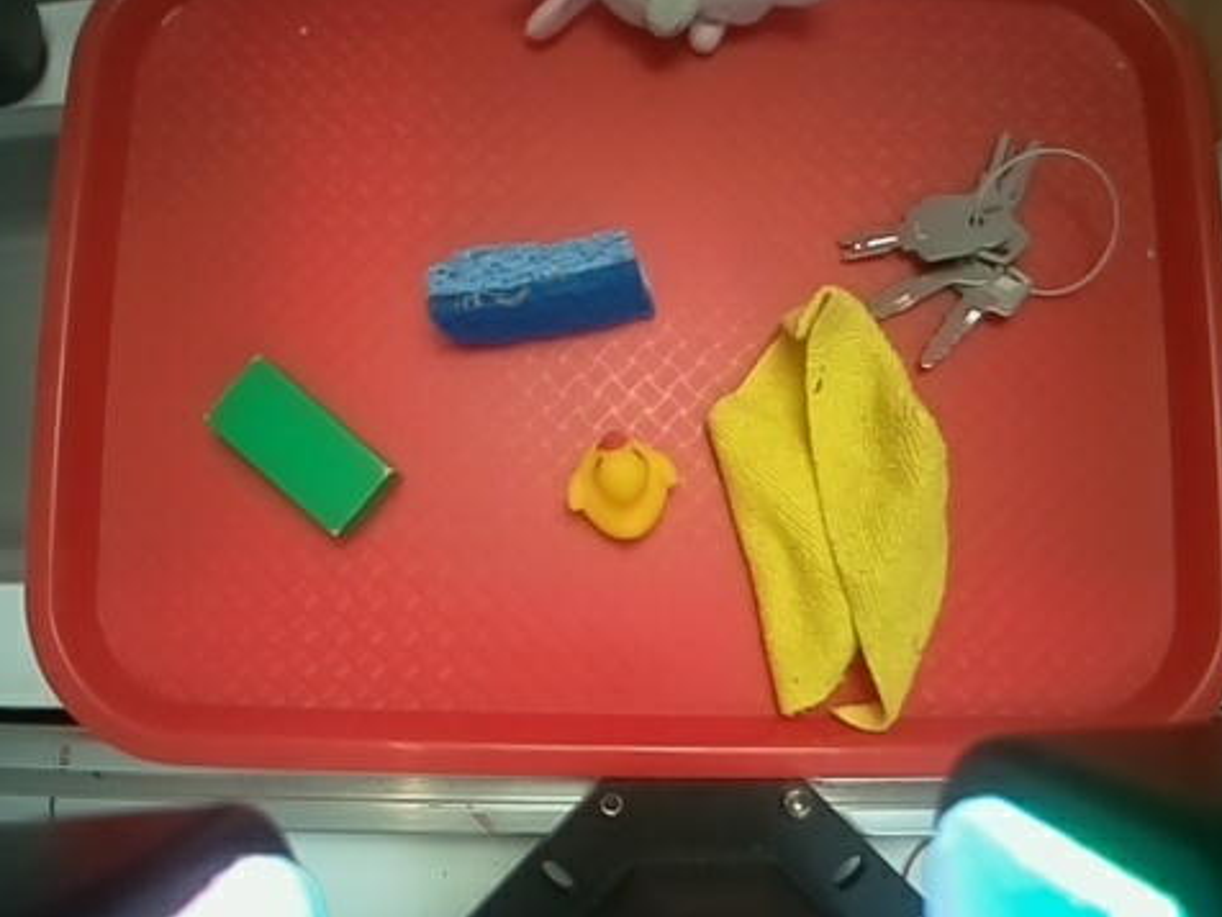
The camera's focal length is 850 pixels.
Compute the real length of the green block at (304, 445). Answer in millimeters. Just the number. 62
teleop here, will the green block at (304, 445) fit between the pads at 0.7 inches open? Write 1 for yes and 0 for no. 0
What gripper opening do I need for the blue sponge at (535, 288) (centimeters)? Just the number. 3
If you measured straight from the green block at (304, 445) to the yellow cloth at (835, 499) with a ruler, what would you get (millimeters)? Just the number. 175
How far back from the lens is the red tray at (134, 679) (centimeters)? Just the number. 29
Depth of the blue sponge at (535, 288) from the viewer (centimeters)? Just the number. 27
